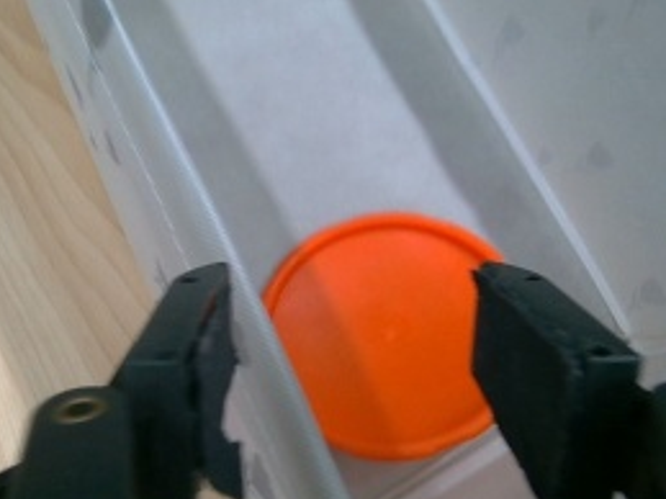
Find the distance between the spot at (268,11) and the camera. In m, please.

0.391

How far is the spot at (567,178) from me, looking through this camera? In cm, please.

38.8

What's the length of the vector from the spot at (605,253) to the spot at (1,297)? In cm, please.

37.3

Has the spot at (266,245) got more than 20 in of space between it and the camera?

no

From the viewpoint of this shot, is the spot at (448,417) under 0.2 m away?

no

